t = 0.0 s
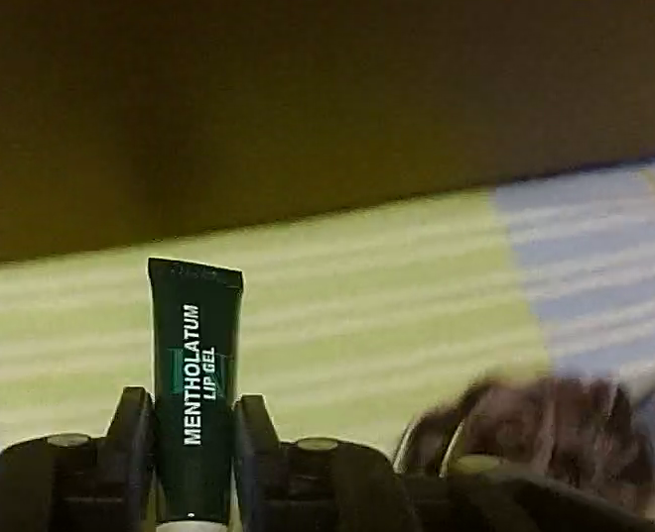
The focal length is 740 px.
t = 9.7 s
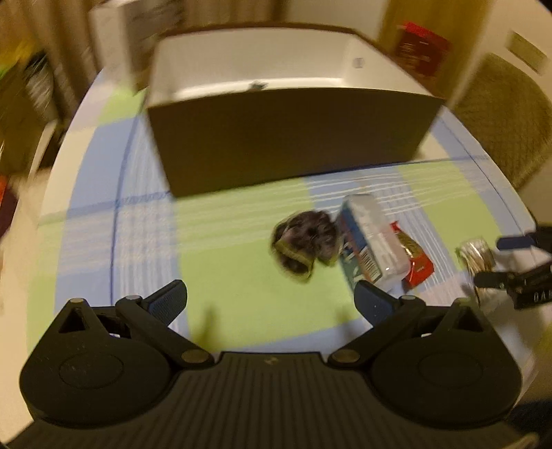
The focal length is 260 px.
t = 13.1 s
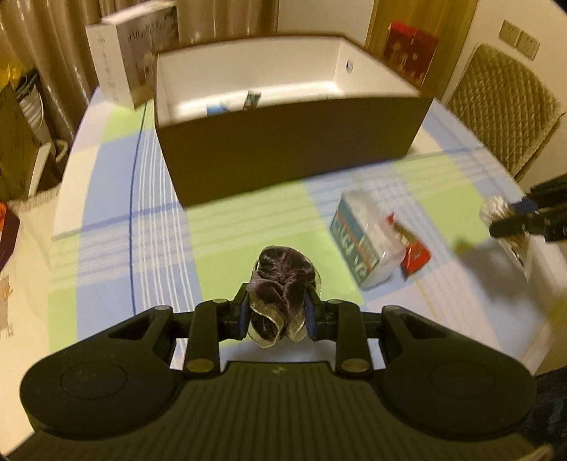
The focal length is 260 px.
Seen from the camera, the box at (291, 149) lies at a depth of 0.279 meters.
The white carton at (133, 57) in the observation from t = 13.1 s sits 0.331 meters from the camera.
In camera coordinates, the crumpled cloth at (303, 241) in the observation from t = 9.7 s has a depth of 0.211 meters.
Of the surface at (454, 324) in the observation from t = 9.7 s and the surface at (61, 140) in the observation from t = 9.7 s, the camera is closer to the surface at (454, 324) in the observation from t = 9.7 s.
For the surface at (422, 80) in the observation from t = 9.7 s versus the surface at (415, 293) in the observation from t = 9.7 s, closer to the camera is the surface at (415, 293) in the observation from t = 9.7 s.
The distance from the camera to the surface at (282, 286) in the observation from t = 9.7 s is 0.224 meters.
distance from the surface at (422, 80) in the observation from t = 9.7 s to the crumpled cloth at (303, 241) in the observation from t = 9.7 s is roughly 0.283 meters
